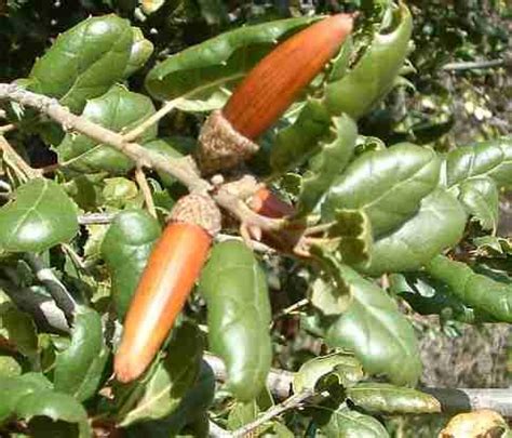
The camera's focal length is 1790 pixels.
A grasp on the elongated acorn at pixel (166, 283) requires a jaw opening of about 0.8 cm.
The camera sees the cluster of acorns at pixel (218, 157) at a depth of 30.9 cm.
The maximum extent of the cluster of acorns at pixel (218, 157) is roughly 7.0 cm.
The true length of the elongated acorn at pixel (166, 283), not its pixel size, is 3.3 cm.
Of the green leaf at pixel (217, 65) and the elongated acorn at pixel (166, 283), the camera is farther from the green leaf.
